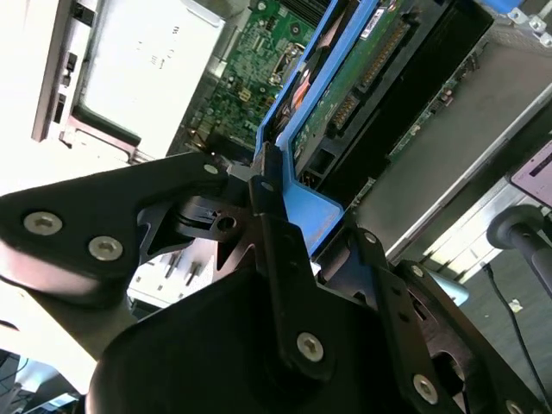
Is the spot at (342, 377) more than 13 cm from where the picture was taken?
no
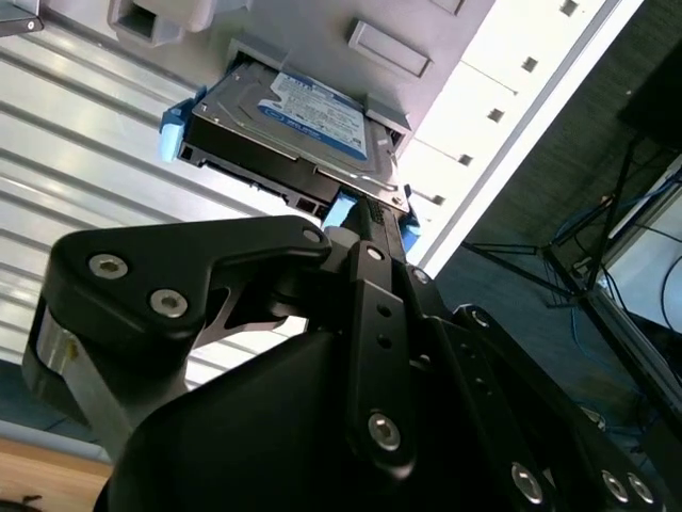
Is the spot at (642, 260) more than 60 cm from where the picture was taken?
yes
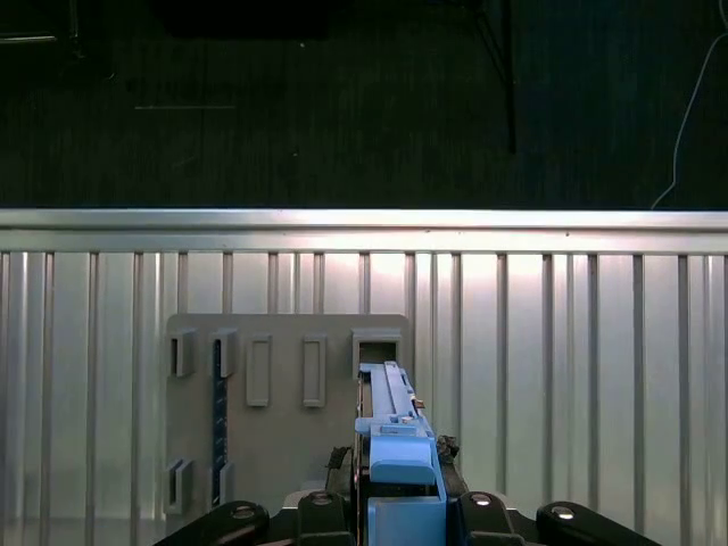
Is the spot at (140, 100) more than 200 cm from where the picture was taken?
no
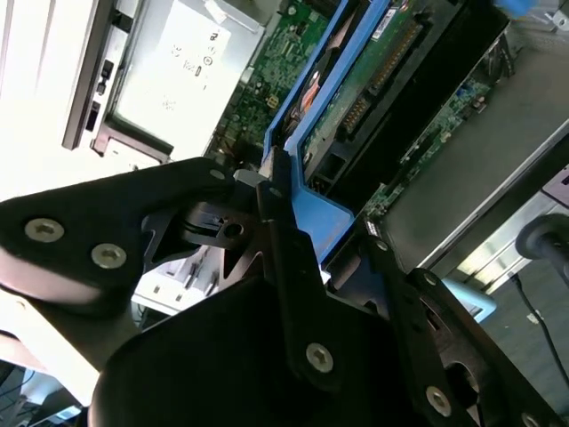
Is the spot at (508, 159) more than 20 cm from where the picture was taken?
yes
